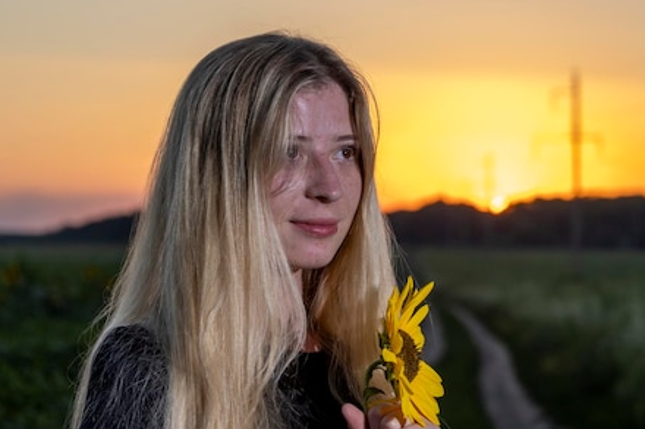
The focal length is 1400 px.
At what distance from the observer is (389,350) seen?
2.56 m

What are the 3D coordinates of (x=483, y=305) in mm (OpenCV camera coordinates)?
(5001, 2831, 43616)

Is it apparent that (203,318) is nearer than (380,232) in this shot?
Yes

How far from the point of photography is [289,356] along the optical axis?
8.40 feet

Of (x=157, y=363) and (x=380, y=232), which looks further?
(x=380, y=232)

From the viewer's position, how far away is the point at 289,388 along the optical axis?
257 centimetres

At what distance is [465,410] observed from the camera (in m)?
16.3

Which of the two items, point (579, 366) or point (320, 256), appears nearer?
point (320, 256)

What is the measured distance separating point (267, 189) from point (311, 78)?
23cm

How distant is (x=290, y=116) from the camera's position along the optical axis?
2.47 metres

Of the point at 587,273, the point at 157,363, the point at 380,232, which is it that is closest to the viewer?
the point at 157,363

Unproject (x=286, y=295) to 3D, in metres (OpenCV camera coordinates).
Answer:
(-0.06, 0.14, 2.50)

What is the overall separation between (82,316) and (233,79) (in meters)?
20.0

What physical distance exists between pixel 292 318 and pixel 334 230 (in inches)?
7.1

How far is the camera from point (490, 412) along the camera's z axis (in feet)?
53.2

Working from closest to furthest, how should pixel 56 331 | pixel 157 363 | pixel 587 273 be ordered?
pixel 157 363 < pixel 56 331 < pixel 587 273

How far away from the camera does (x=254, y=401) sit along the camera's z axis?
8.02 feet

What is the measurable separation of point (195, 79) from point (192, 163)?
0.17 metres

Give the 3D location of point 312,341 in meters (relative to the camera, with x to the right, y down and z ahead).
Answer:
(-0.02, 0.25, 2.75)

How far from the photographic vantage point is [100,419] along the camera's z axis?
7.32 ft

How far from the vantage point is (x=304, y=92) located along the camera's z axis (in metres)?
2.51

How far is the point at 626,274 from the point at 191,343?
48109 mm

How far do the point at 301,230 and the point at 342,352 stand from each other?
1.10ft
